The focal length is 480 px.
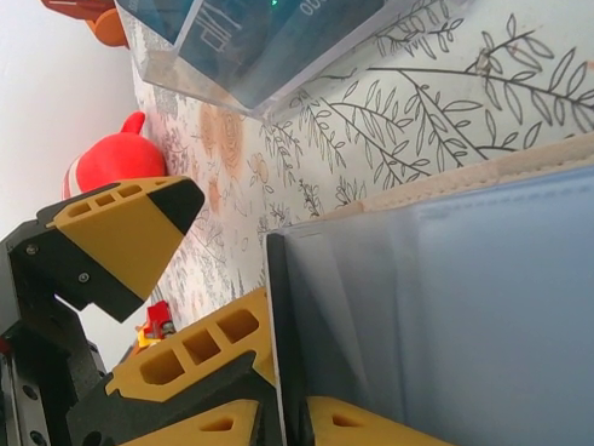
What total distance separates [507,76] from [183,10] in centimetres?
8.6

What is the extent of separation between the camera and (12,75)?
1.841 ft

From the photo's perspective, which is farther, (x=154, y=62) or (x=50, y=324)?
(x=50, y=324)

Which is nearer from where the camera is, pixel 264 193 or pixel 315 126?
pixel 315 126

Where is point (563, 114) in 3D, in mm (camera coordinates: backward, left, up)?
(-74, -40, 16)

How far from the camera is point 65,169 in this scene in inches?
24.20

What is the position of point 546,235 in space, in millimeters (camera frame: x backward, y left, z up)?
(-70, -36, -2)

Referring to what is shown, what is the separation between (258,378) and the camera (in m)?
0.118

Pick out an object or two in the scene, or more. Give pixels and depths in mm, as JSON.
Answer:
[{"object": "card holder", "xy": [520, 321], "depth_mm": 73}]

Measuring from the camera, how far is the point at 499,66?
0.276 ft

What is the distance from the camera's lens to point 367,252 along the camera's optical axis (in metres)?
0.107

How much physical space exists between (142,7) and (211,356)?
102mm

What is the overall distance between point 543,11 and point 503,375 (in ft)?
0.185

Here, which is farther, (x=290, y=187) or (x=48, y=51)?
(x=48, y=51)

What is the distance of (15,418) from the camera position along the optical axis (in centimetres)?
13.0

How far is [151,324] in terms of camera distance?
1.736 feet

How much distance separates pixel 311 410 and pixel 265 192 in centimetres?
12.4

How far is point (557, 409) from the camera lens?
6.7 cm
